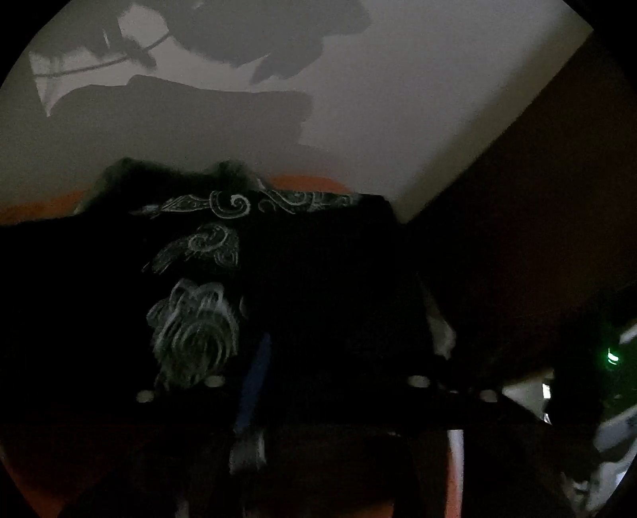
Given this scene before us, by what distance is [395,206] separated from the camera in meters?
0.809

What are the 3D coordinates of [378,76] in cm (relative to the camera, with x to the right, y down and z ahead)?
(12.4, -38.4, 36.2)

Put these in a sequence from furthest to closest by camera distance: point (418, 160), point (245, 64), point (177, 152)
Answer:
point (418, 160) > point (177, 152) > point (245, 64)

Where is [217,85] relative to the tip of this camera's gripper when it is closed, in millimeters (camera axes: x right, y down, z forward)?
(-170, -353, 179)

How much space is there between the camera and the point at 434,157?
2.020ft

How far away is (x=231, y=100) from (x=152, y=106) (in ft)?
0.496

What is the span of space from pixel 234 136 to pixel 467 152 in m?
0.685

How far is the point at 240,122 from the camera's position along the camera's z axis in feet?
1.305

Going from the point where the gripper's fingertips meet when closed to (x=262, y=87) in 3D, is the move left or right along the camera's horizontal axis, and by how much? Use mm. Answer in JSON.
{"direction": "left", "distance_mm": 97}

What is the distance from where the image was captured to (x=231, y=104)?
0.355m

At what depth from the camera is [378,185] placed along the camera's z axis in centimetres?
69.4

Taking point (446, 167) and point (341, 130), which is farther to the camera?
point (446, 167)

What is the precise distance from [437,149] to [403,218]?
0.340 meters

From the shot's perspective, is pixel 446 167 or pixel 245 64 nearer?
pixel 245 64

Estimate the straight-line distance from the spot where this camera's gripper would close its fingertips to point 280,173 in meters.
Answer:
0.514

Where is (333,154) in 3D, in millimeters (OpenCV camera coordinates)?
(42, -280, 545)

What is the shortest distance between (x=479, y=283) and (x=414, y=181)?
38.1 cm

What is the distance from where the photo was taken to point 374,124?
0.481 metres

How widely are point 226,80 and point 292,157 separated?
0.248m

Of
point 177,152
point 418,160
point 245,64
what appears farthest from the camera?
point 418,160

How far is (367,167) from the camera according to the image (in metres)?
0.611

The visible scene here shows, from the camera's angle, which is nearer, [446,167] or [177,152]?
[177,152]

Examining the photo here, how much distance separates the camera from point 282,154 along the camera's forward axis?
507 millimetres

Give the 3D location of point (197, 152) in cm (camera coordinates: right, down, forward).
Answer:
(-24.7, -24.4, 42.5)

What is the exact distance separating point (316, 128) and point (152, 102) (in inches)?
13.54

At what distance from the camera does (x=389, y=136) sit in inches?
20.65
